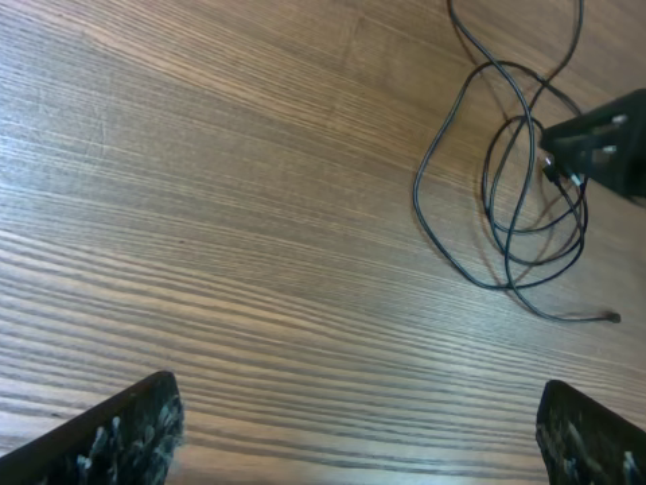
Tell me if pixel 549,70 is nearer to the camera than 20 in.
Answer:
Yes
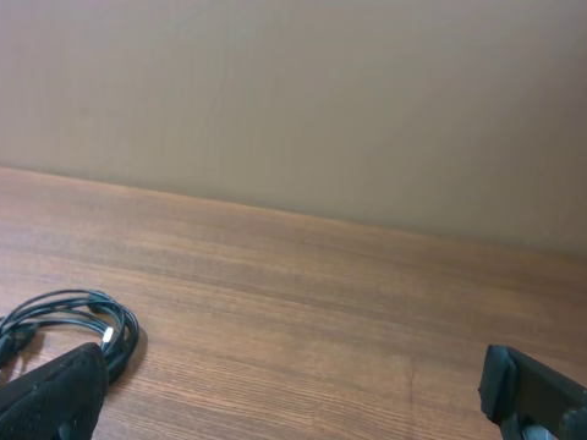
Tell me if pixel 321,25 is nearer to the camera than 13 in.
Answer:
No
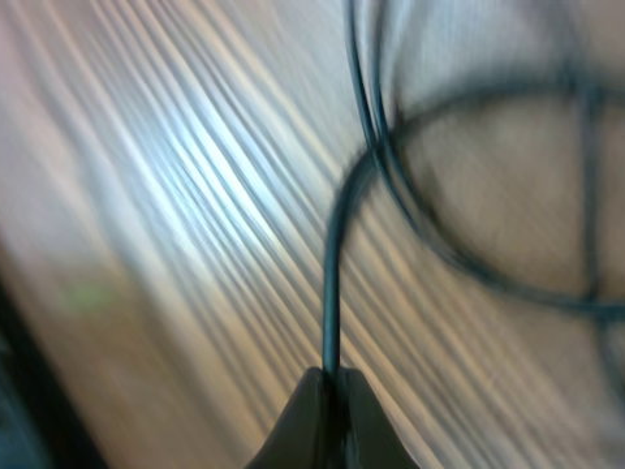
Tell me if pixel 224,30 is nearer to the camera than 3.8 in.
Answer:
No
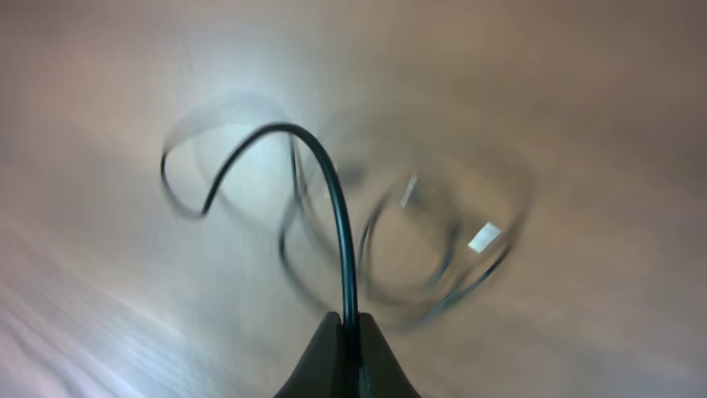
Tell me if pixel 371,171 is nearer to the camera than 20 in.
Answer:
Yes
